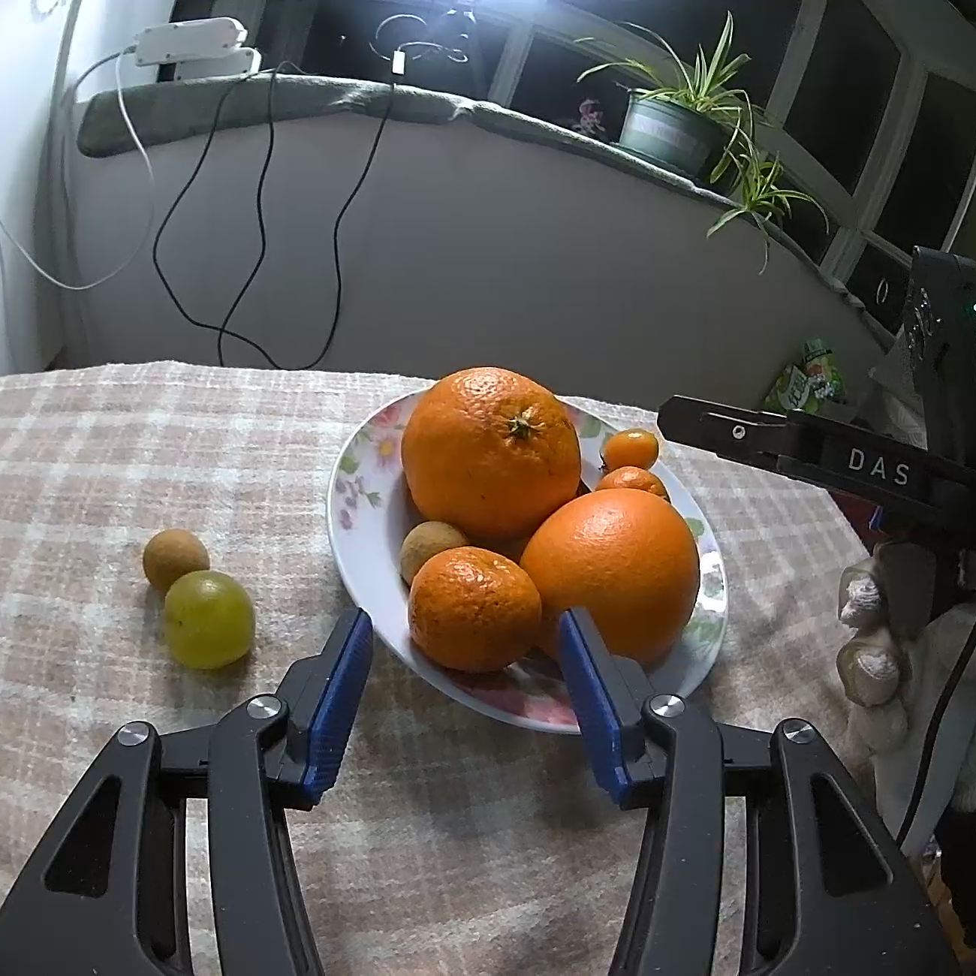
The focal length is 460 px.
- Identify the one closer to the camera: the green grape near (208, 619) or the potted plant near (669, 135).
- The green grape.
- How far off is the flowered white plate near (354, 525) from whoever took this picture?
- 6.5 in.
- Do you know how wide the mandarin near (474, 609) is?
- 1.5 in.
